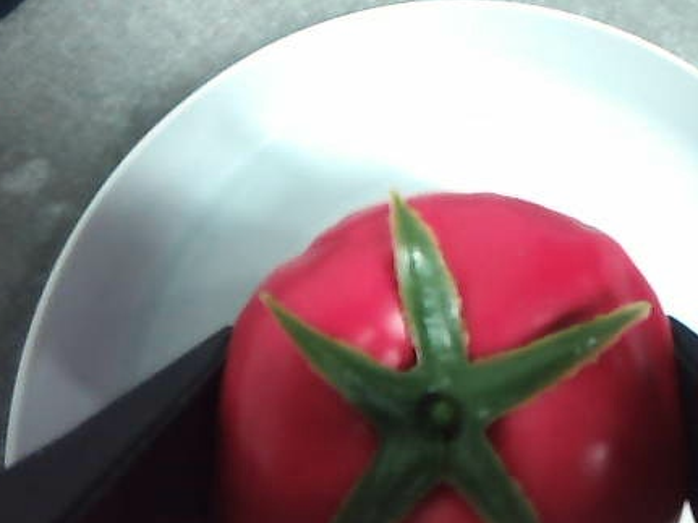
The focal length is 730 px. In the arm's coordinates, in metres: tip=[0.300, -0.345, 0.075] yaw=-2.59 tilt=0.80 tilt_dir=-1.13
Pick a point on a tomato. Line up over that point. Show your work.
Tomato: at (451, 426)
Spot straight below the gripper: (458, 342)
Error right in the image ~ -0.002 m
Error up in the image ~ -0.015 m
Image right, in the arm's axes = (cos(yaw), sin(yaw)) = (cos(-2.59), sin(-2.59)) = (-0.852, -0.524)
Image up, in the arm's axes = (-sin(yaw), cos(yaw)) = (0.524, -0.852)
Move = error right * image right + error up * image up = -0.002 * (-0.852, -0.524) + (-0.015) * (0.524, -0.852) = (-0.006, 0.014) m
Target = tip + move = (0.300, -0.345) + (-0.006, 0.014) = (0.294, -0.331) m
Length of the move = sqrt((-0.006)**2 + 0.014**2) = 0.015 m
Lined up already (within 0.02 m)? 0.015 < 0.02, so yes
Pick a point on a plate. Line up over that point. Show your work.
Plate: at (570, 102)
Spot straight below the gripper: (458, 342)
Error right in the image ~ 0.035 m
Error up in the image ~ 0.070 m
Image right, in the arm's axes = (cos(yaw), sin(yaw)) = (cos(-2.59), sin(-2.59)) = (-0.852, -0.524)
Image up, in the arm's axes = (-sin(yaw), cos(yaw)) = (0.524, -0.852)
Move = error right * image right + error up * image up = 0.035 * (-0.852, -0.524) + 0.070 * (0.524, -0.852) = (0.007, -0.078) m
Target = tip + move = (0.300, -0.345) + (0.007, -0.078) = (0.307, -0.423) m
Length of the move = sqrt(0.007**2 + (-0.078)**2) = 0.078 m
Lined up already (within 0.02 m)? 0.078 >= 0.02, so no
